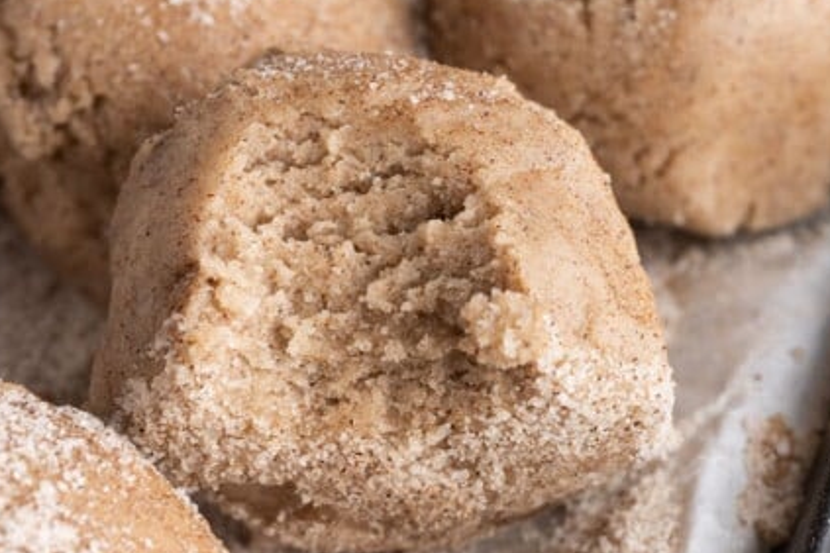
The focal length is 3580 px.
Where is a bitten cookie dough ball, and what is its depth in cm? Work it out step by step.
Pixel: (377, 306)
Edge pixels: (114, 250), (666, 367)
Apparent span = √((666 − 114)² + (367 − 250)²) = 564 px
Physical span ≈ 5.0 cm
Distance = focal length × physical span / apparent span = 3580 × 5.0 / 564 = 31.7 cm
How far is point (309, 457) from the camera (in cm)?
31.7
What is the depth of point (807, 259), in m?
0.359
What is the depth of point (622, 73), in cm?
34.9
